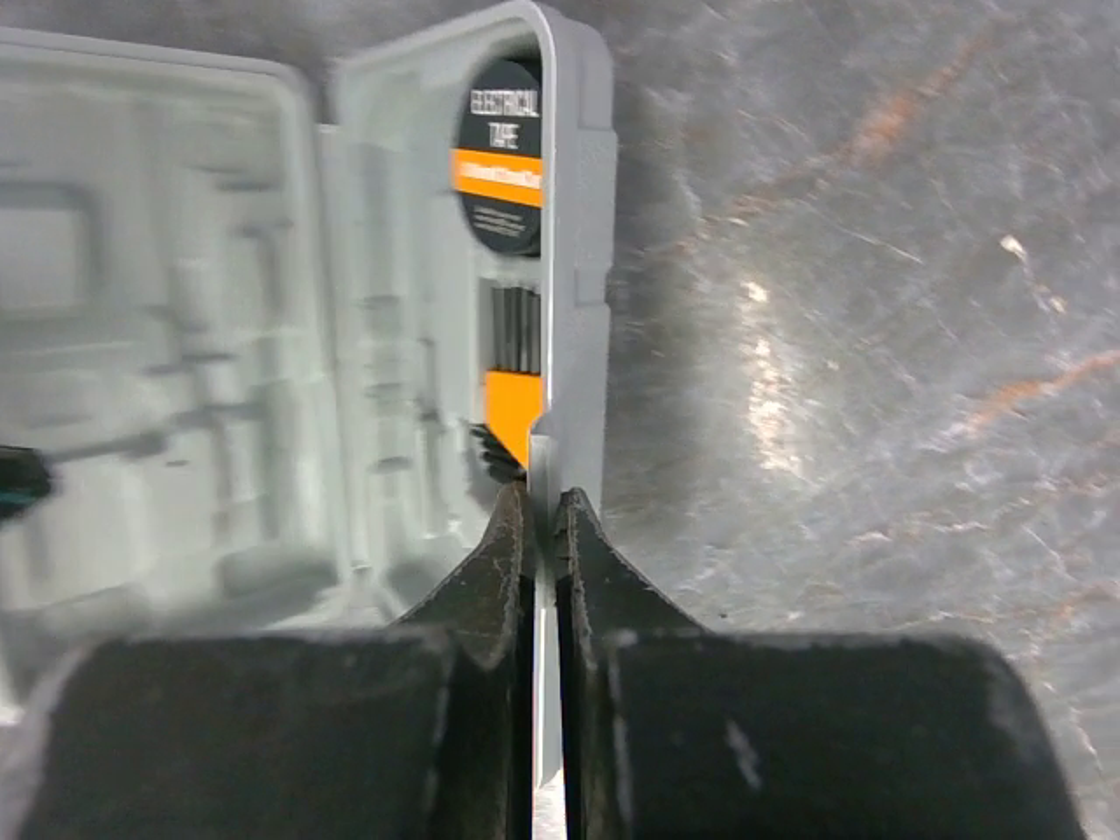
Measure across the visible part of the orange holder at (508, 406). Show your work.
Real span: about 2.2 cm
Opposite edges: (512, 371), (512, 454)
Span in pixels = 454 - 371 = 83 px
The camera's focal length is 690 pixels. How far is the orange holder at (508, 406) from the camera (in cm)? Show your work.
Distance from the camera = focal length * real span / span in pixels = 690 * 2.2 / 83 = 18.3 cm
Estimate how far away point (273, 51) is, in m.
0.228
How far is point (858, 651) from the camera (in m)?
0.034
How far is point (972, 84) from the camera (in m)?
0.202
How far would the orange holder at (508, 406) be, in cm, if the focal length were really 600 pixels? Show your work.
Distance from the camera = focal length * real span / span in pixels = 600 * 2.2 / 83 = 15.9 cm
